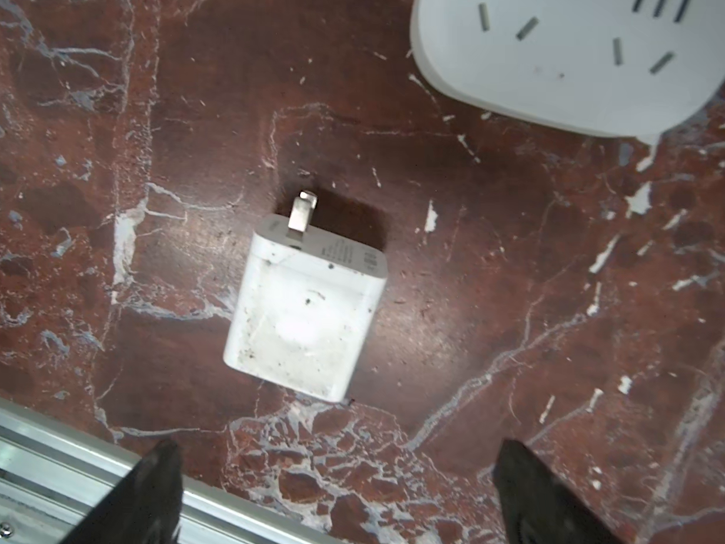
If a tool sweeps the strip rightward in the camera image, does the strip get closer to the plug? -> no
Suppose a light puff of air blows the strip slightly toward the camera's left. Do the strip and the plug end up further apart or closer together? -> closer together
